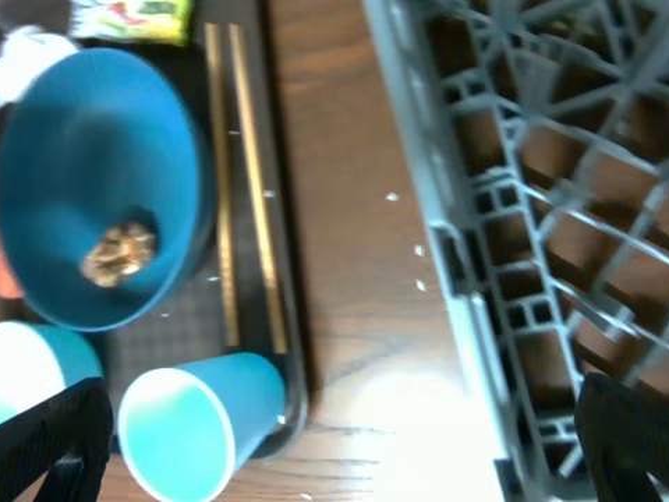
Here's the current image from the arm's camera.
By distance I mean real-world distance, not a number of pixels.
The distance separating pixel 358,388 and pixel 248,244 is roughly 0.128 metres.
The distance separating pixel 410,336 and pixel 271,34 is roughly 0.236 metres.
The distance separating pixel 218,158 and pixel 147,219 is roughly 0.081 metres.
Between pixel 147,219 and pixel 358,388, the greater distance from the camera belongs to pixel 147,219.
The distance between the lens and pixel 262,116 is 0.324 metres.
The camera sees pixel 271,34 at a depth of 0.328 metres.
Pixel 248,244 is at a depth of 0.331 metres.
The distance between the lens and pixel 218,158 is 0.339 metres.
